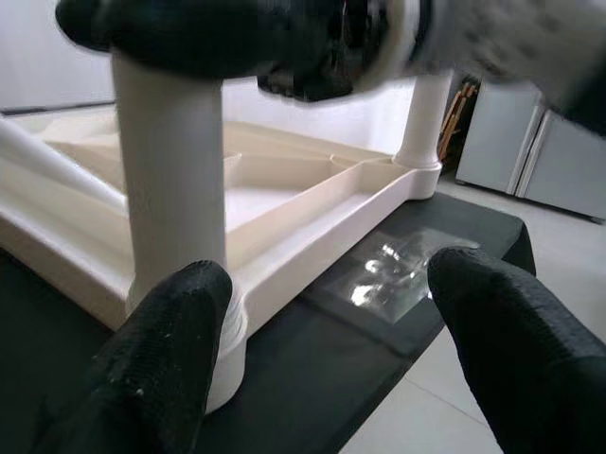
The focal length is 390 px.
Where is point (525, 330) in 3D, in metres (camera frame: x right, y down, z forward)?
(0.036, 0.018, 0.065)

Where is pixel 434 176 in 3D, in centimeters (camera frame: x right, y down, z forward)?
(15.2, -6.0, 46.8)

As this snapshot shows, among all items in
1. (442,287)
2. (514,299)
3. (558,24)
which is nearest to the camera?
(514,299)

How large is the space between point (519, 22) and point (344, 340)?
19.8 cm

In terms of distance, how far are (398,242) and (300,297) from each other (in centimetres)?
13.8

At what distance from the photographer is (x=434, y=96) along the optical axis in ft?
1.377

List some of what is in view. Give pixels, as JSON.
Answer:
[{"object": "clear plastic bag", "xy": [392, 275]}]

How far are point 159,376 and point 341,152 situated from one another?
0.459 m

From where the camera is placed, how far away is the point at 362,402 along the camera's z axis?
0.217 metres

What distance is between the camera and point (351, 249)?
1.197 feet

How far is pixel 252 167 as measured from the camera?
1.526ft

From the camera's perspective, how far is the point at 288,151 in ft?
1.648

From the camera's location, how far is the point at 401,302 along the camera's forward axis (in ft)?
0.978

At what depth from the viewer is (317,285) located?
308mm

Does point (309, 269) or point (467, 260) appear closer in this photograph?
point (467, 260)

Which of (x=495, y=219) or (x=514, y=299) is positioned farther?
(x=495, y=219)

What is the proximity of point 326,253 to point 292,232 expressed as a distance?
0.070 m

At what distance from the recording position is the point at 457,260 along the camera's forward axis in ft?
0.298
